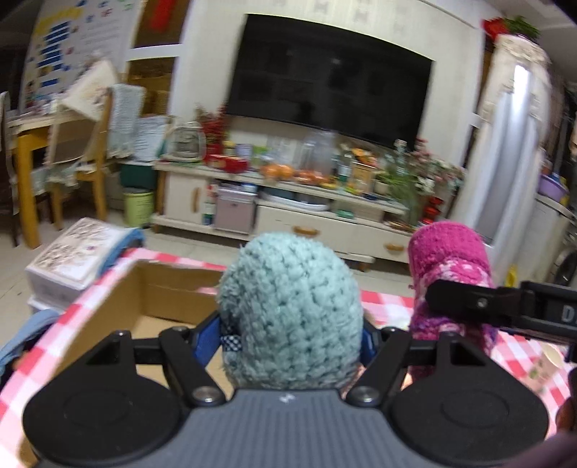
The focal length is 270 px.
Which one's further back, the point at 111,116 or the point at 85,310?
The point at 111,116.
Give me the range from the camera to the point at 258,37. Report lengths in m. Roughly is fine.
About 1.2 metres.
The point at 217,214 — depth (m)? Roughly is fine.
About 1.4 metres.
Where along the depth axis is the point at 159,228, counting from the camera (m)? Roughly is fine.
About 1.5 metres.
